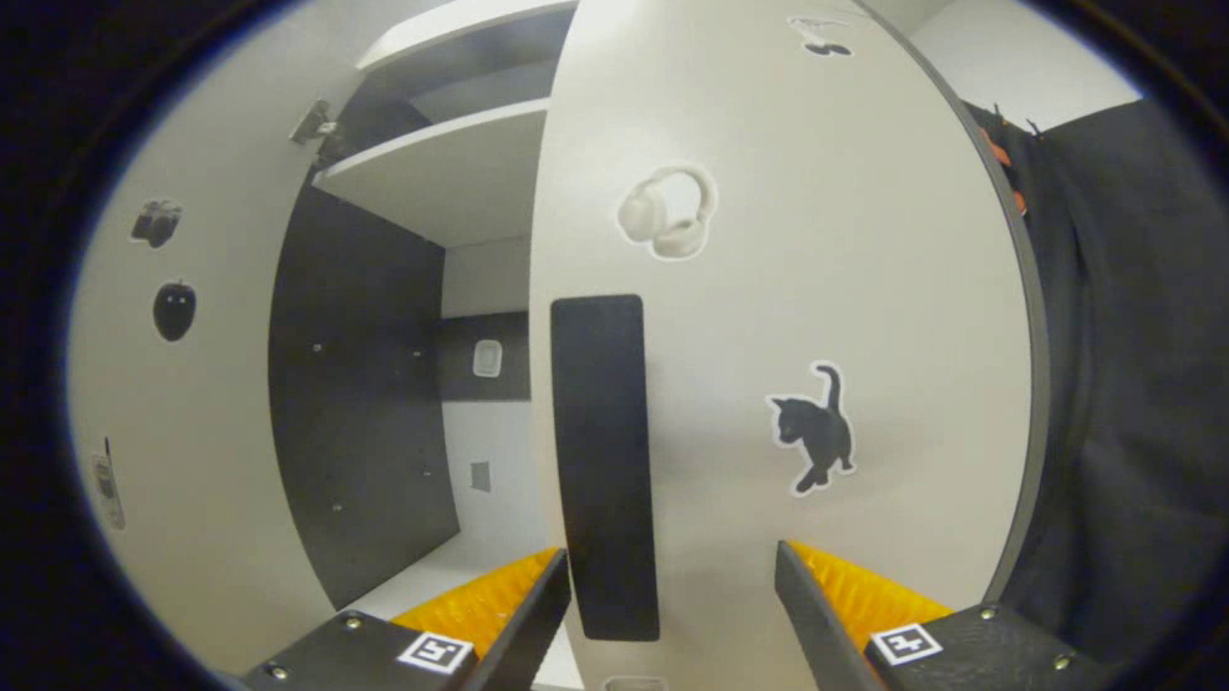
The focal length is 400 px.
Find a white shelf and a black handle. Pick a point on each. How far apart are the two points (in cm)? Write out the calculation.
White shelf: pixel (453, 177), depth ≈ 29.4 cm
Black handle: pixel (604, 463), depth ≈ 13.1 cm
Gap in the image plane ≈ 31.6 cm
Depth gap = 29.4 - 13.1 = 16.3 cm
Total distance = sqrt(gap in the image plane^2 + depth gap^2) = sqrt(31.6^2 + 16.3^2) = 35.6 cm
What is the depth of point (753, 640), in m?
0.16
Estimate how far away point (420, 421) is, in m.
0.40
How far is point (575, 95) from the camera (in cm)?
15.7
